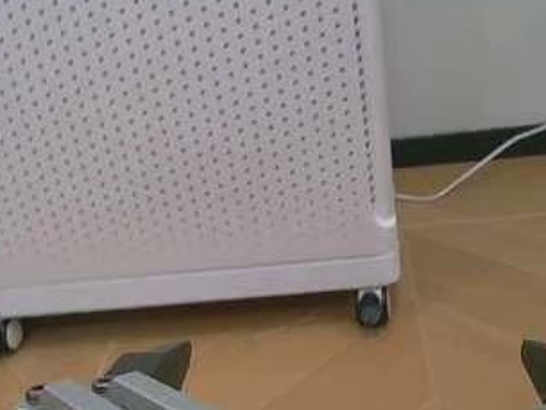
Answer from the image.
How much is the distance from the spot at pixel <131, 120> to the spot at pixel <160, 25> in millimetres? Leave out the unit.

112

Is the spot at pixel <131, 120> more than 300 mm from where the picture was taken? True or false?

True

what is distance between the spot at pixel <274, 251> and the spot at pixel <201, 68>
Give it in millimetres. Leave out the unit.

232

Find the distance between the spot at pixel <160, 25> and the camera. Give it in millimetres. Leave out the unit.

737

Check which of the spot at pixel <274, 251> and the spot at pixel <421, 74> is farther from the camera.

spot at pixel <421, 74>

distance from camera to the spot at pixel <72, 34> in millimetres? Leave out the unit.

749

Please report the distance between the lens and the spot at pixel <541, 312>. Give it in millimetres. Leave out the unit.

853

